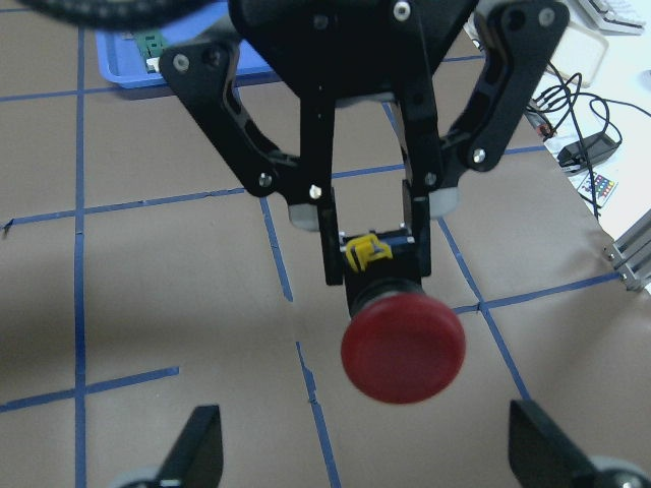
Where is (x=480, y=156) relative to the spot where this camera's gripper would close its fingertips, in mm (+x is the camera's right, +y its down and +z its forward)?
(51, -94, 33)

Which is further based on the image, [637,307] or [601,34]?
[601,34]

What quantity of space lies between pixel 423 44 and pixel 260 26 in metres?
0.058

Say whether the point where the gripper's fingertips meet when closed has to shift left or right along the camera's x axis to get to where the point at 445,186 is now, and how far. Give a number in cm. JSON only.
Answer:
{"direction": "right", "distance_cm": 3.7}

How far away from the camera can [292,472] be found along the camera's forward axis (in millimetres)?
475

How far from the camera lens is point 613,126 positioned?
35.47 inches

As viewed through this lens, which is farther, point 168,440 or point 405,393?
point 168,440

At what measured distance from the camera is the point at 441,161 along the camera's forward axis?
19.3 cm

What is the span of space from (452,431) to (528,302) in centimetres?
20.4

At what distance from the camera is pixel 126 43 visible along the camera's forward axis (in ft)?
2.661

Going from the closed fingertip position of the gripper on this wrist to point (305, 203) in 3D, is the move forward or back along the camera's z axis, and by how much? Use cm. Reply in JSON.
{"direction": "forward", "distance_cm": 4.5}

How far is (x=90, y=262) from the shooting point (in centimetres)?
57.9

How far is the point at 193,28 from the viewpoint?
75.0cm

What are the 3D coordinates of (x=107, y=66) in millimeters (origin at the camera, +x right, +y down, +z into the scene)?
(-342, -276, 733)

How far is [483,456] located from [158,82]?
688 millimetres

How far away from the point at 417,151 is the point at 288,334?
1.314 ft

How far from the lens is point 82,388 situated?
49.9cm

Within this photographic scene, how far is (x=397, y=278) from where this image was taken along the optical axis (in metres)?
0.190

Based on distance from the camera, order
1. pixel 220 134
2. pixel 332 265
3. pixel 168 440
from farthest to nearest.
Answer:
pixel 168 440 → pixel 332 265 → pixel 220 134

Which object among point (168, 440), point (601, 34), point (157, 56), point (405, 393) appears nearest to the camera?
point (405, 393)

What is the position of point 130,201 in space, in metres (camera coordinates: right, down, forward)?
(-0.264, -0.057, 0.635)

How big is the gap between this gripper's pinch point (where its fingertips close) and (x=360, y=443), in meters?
0.370

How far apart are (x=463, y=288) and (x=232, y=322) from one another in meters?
0.296

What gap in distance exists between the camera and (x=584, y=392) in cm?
55.3

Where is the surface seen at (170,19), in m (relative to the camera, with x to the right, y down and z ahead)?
(-0.051, -0.073, 0.153)

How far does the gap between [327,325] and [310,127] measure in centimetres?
40.4

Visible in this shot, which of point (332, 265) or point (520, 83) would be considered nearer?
point (520, 83)
